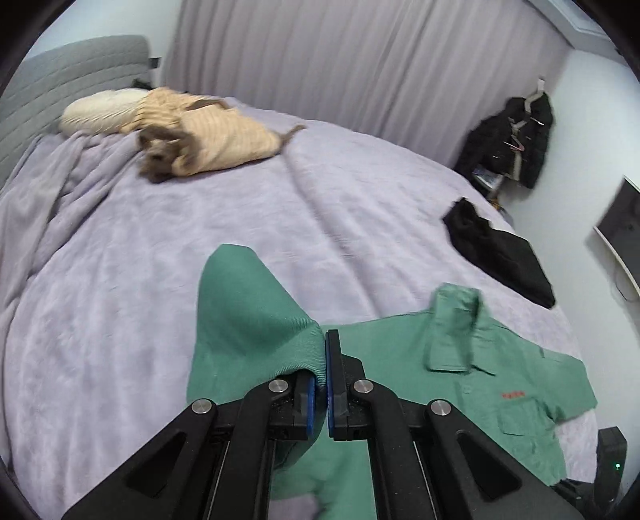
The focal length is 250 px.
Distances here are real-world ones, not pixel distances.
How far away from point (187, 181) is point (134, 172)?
0.172m

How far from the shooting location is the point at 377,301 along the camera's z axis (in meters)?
0.381

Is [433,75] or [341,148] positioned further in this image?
[433,75]

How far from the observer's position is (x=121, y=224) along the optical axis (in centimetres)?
35.8

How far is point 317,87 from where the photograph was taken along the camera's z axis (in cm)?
124.9

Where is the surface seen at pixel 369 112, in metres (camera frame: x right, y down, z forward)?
(0.310, -1.055, 1.349)

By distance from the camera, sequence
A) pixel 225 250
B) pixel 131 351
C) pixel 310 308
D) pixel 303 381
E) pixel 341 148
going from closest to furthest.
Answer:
pixel 303 381
pixel 225 250
pixel 131 351
pixel 310 308
pixel 341 148

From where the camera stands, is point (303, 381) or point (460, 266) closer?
point (303, 381)

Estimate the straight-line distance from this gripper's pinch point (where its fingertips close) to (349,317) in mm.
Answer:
224

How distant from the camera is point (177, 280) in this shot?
32.2cm

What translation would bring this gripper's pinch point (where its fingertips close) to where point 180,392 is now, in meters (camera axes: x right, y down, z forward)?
(-0.162, 0.103, 0.091)

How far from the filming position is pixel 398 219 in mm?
593

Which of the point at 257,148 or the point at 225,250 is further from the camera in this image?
the point at 257,148

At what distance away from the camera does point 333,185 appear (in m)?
0.604

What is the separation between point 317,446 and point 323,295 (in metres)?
0.212

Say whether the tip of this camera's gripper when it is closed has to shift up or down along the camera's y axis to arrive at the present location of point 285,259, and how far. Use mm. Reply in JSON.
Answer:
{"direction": "up", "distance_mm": 55}

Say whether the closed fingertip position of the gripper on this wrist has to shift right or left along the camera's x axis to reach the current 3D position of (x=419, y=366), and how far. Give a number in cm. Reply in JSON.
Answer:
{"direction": "right", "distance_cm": 13.9}

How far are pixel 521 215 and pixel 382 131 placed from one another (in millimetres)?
1269

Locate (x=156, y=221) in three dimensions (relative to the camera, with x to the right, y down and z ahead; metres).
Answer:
(-0.322, -0.100, 0.390)

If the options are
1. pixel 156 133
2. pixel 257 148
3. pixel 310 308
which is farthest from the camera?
pixel 257 148

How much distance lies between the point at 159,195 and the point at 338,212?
40.3cm

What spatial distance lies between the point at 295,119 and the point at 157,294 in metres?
1.130

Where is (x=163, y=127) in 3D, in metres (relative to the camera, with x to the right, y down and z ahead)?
(-0.371, -0.338, 0.410)

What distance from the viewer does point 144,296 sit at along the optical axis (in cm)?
28.6

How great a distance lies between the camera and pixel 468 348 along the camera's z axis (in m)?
0.362

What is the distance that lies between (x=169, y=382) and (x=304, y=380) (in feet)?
0.786

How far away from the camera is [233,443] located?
0.160ft
